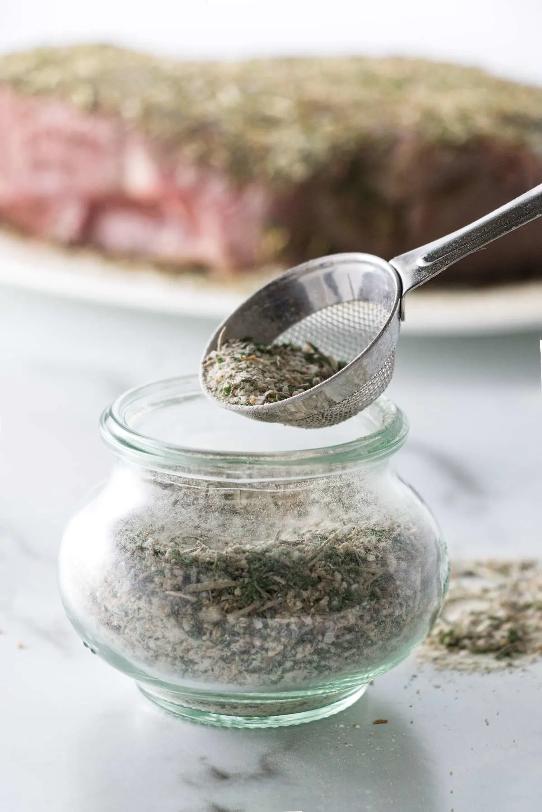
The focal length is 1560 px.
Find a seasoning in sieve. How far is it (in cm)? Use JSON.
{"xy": [265, 370], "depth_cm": 38.1}
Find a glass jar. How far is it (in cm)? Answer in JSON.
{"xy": [252, 559], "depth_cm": 33.5}
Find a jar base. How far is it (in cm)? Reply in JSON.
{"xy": [252, 707], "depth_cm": 34.8}
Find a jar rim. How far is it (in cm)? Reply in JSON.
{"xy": [236, 460], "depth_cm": 33.8}
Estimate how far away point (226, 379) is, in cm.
37.7
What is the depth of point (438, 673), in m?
0.384
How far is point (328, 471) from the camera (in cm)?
34.4
